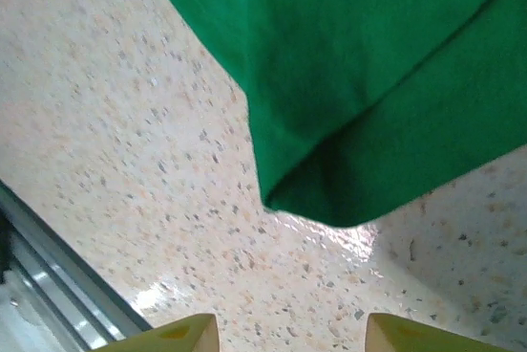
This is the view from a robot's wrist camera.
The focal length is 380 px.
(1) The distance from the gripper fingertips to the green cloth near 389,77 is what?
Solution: 7.3 cm
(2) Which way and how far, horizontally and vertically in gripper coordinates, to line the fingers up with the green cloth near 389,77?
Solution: right 2.7 cm and up 5.5 cm
